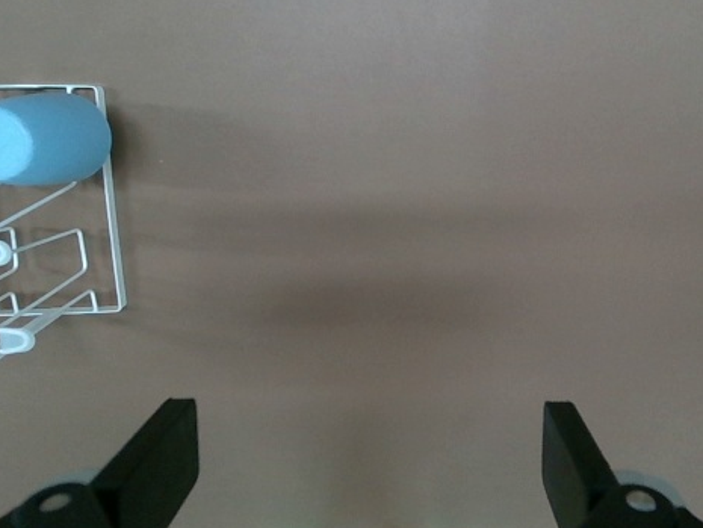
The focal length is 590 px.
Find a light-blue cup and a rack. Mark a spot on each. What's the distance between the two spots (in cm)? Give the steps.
Light-blue cup: at (35, 138), depth: about 42.4 cm
Rack: at (18, 294), depth: about 59.6 cm
Difference in the image plane: about 19.3 cm
Depth difference = 59.6 - 42.4 = 17.2 cm
Straight-line distance = sqrt(difference in the image plane^2 + depth difference^2) = sqrt(19.3^2 + 17.2^2) = 25.9 cm
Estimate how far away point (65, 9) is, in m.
0.549
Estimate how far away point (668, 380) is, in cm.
65.7
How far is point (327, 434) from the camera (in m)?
0.648
